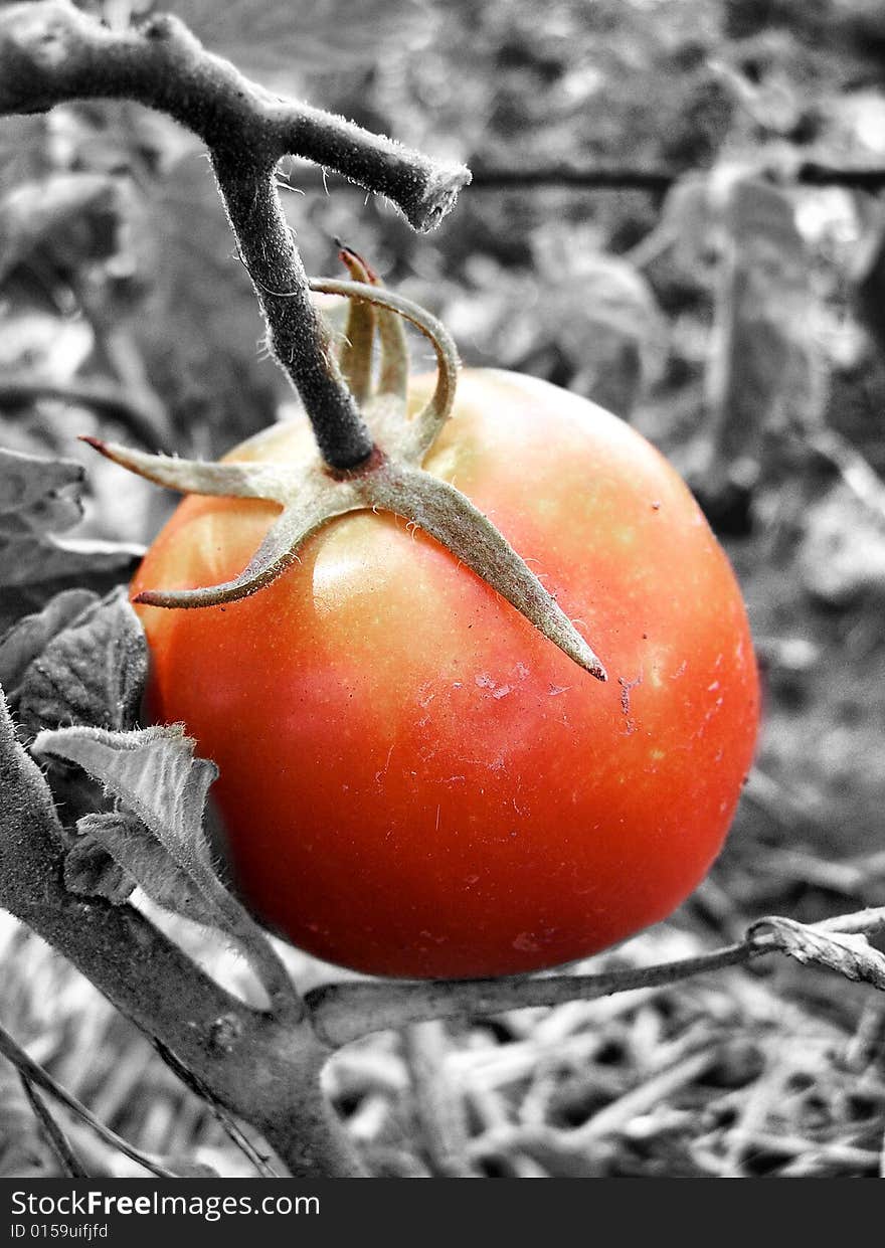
Depth reading at the red tomato? Use millimeters. Number only.

193

Which is at less depth: the spot at (72, 50) or the spot at (599, 610)?

spot at (72, 50)

What's the camera depth reading for the spot at (566, 514)? Use millimeters. Number only.

202

